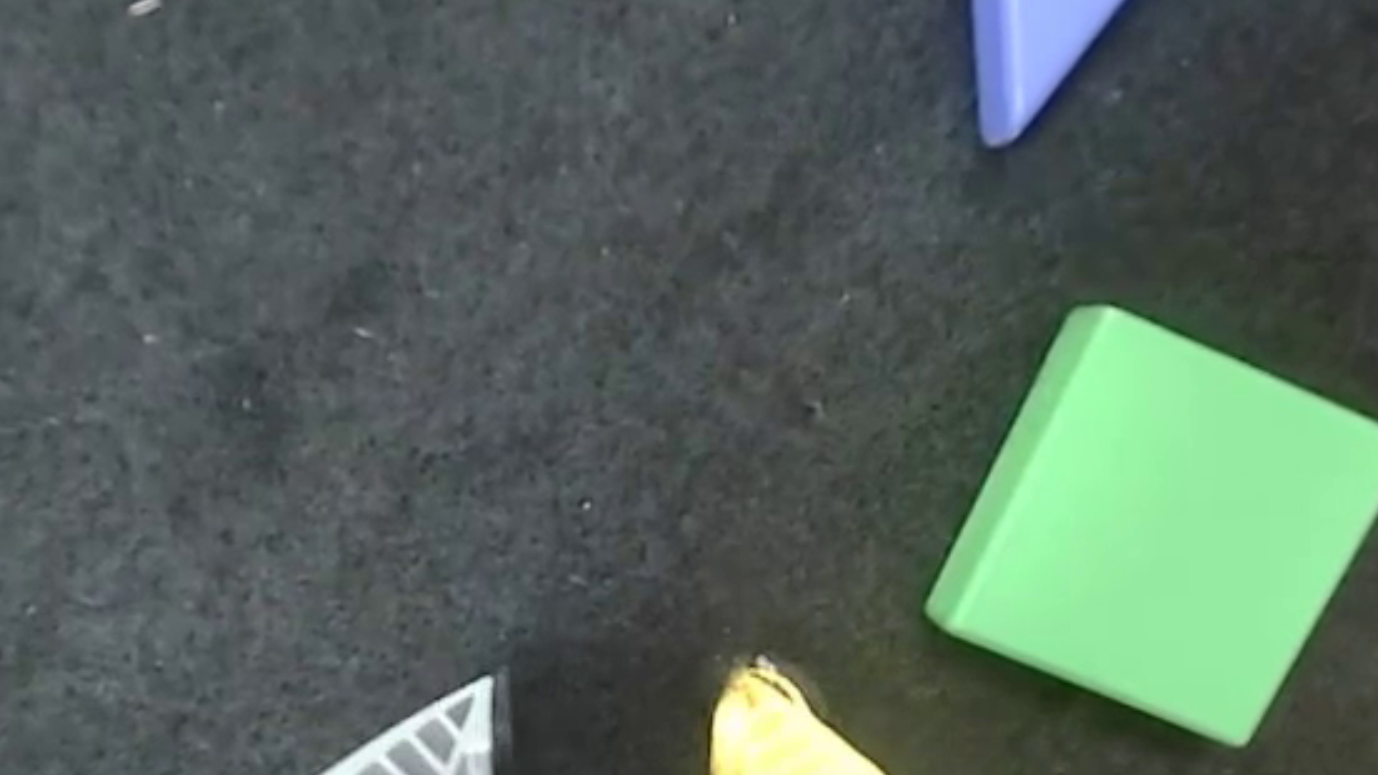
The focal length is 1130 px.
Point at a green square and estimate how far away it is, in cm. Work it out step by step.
Pixel: (1161, 518)
Endpoints: (998, 454), (1328, 600)
Size in the image = sqrt((1328 - 998)^2 + (600 - 454)^2) = 361 px
Actual size ≈ 3.9 cm
Depth = focal length * actual size / size in the image = 1130 * 3.9 / 361 = 12.2 cm
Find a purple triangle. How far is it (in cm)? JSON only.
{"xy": [1049, 26], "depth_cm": 11.8}
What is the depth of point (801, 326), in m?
0.131
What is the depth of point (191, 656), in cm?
14.4
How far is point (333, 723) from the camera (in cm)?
14.4
